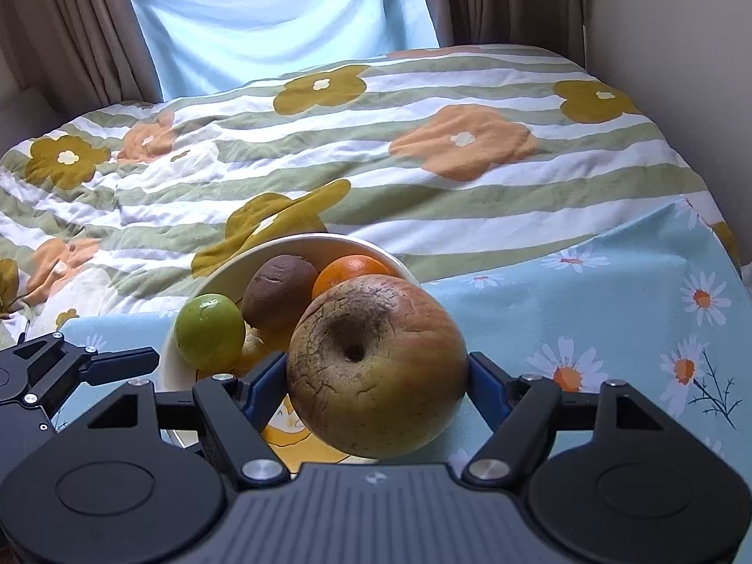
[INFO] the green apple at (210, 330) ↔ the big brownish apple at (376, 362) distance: 17.3 cm
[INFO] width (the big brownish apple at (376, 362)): 5.9 cm
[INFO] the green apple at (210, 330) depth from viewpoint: 24.1 cm
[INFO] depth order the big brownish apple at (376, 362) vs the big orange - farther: the big orange
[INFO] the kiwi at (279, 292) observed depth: 26.5 cm
